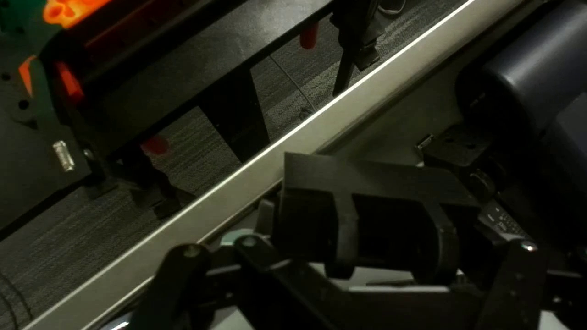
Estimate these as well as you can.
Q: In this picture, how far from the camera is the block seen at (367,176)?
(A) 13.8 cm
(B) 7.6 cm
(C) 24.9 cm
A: A
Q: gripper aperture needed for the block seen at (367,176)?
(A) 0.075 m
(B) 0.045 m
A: B
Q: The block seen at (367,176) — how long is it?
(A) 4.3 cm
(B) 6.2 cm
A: B
